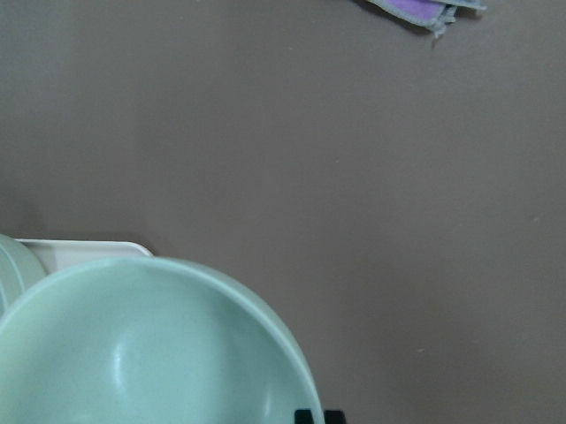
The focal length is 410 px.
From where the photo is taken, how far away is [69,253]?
1.363 feet

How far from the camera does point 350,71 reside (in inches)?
13.57

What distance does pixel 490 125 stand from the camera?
1.046ft

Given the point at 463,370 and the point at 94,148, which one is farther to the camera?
the point at 94,148

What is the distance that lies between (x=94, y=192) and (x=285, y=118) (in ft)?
0.680

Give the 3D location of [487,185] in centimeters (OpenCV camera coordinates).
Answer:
(16.0, -1.9, 32.0)

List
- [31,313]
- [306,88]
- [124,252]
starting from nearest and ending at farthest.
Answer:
[31,313]
[306,88]
[124,252]

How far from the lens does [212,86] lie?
37.6 cm

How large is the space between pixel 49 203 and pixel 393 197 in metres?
0.343

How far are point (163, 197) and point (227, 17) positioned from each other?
177 mm

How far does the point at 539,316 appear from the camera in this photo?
0.313 metres

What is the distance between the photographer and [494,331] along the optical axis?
321 mm

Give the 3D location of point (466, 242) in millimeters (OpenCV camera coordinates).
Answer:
(145, 25, 325)

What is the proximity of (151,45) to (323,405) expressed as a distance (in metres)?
0.367

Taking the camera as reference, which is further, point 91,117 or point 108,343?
point 91,117

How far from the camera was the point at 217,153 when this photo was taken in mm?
376

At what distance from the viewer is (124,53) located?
0.398m

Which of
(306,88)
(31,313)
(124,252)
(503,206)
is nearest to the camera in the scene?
(31,313)

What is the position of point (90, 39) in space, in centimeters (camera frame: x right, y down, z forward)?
(-19.3, -17.1, 40.7)

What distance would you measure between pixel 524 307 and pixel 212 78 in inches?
12.81

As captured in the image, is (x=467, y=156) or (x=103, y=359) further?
(x=467, y=156)

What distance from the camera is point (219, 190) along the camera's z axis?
377 mm

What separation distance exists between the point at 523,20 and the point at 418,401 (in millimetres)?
312
